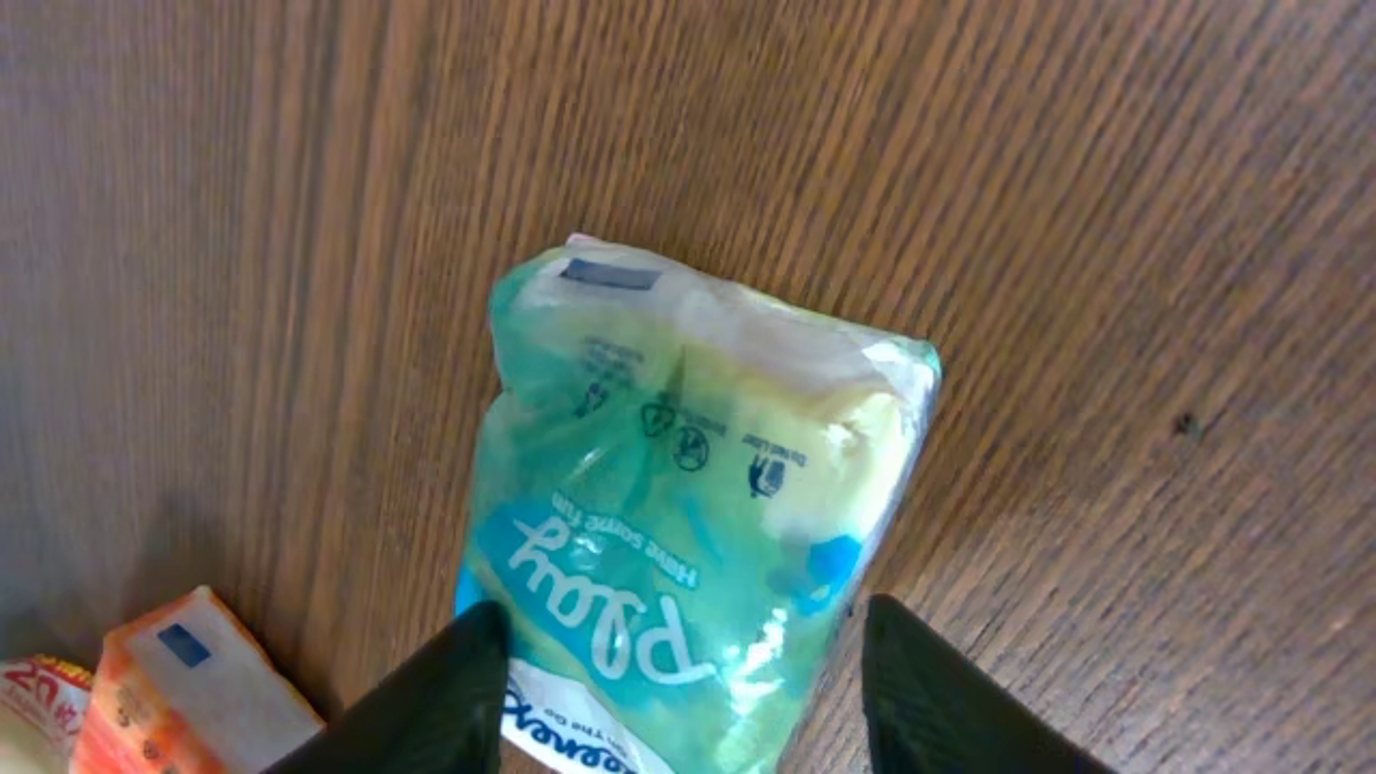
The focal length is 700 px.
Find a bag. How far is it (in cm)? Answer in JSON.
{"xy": [704, 426], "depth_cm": 7.5}
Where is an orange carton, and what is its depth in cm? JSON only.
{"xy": [198, 712], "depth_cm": 15.0}
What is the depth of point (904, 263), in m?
0.09
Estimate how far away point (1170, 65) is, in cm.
7.0
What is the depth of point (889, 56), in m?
0.08
